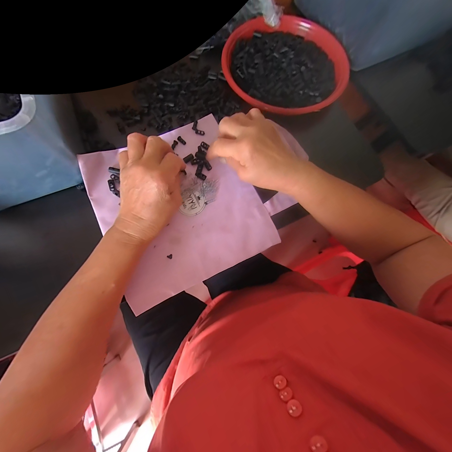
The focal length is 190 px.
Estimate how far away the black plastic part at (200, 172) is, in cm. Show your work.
Edge pixels: (199, 162), (203, 181)
Actual size ~ 3.2 cm
Size in pixels = sqrt((203 - 199)**2 + (181 - 162)**2) = 19 px
Depth = focal length * actual size / size in pixels = 190 * 3.2 / 19 = 32.0 cm
